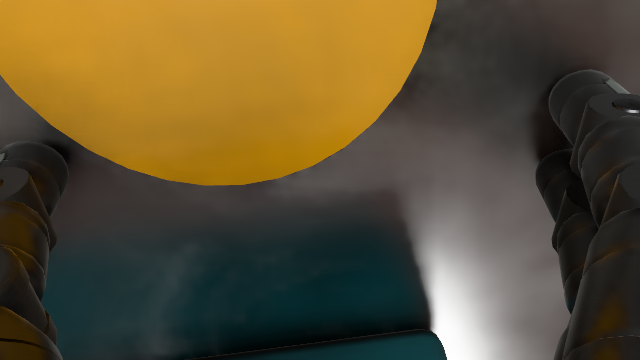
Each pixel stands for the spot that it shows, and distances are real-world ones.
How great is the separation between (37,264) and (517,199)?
0.13 meters

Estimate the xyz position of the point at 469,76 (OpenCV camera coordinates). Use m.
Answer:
(0.040, -0.027, 0.122)

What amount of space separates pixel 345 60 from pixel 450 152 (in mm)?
48

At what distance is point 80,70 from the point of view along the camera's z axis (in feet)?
0.34

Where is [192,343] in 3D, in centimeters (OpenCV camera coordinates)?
(-5.0, 6.4, 17.9)

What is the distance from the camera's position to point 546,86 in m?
0.12

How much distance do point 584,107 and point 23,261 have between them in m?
0.12

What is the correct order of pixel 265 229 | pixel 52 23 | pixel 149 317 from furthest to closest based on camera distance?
pixel 149 317, pixel 265 229, pixel 52 23

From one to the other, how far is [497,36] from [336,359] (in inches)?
4.75

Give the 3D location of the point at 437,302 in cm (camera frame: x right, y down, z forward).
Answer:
(4.4, 4.6, 17.2)

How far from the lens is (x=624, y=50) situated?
120mm

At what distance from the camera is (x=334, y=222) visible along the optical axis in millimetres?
148

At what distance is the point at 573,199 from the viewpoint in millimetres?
109

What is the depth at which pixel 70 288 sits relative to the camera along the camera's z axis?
160 millimetres

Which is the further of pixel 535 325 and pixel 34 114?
pixel 535 325

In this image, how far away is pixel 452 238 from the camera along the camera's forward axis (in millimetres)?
154

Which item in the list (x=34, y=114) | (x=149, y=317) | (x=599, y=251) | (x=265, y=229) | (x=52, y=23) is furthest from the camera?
(x=149, y=317)

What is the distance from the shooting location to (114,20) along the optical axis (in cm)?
10.0

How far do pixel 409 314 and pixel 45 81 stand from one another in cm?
14.0

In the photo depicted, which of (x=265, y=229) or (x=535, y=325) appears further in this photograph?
(x=535, y=325)

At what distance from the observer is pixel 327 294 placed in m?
0.17

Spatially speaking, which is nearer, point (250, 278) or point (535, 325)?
point (250, 278)

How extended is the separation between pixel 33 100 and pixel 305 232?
0.08 meters
